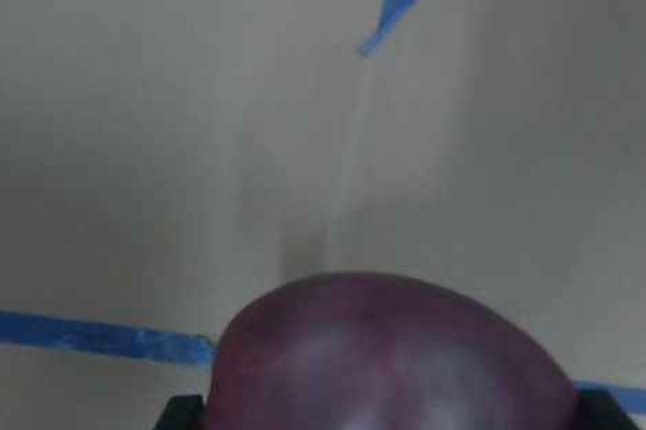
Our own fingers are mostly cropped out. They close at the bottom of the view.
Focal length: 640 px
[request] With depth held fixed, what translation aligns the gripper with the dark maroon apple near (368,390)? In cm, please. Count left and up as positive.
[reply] 0.5, 1.3
